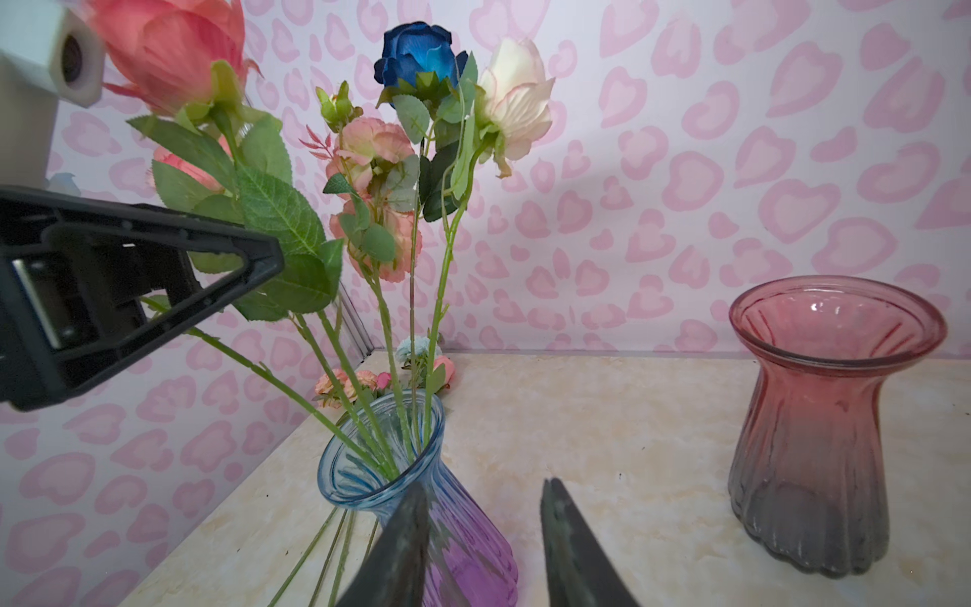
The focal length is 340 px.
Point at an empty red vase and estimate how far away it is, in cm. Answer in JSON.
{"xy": [825, 421], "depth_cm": 22.5}
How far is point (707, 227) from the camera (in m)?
0.464
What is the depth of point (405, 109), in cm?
27.6
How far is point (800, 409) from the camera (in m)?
0.231
